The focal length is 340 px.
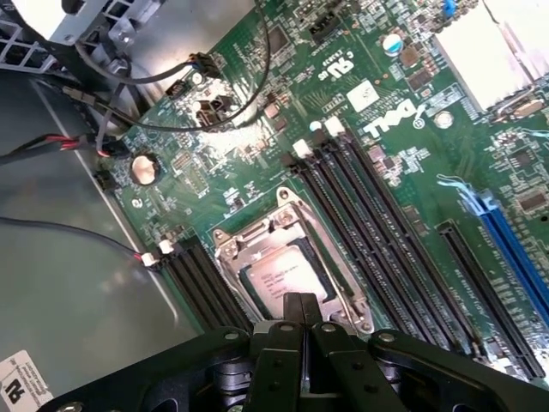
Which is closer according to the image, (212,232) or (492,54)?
(492,54)

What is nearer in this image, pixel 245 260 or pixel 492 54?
pixel 492 54

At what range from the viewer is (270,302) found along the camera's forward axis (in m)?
0.216

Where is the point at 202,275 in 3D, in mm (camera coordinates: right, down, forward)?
(-49, 45, 235)

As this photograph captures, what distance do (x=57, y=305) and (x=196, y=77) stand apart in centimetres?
15.5

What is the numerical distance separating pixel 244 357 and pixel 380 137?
129 mm

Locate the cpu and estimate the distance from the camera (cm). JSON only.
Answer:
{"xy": [288, 275], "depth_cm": 20.7}

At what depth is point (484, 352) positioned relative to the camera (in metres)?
0.179

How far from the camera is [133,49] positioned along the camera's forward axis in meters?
0.235

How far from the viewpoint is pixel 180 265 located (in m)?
0.240

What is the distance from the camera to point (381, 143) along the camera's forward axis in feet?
0.583

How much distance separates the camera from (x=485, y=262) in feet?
0.566

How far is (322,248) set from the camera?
0.654 ft

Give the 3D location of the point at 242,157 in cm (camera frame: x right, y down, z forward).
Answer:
(-1.9, -3.2, 20.9)

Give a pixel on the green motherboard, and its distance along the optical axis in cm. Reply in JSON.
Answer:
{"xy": [249, 171], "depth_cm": 20.9}

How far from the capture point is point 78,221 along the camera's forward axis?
0.737 ft

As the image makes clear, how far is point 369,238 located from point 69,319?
17.5cm

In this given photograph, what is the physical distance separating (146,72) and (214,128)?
0.076 metres

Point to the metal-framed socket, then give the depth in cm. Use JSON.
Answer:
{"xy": [257, 237], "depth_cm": 21.1}
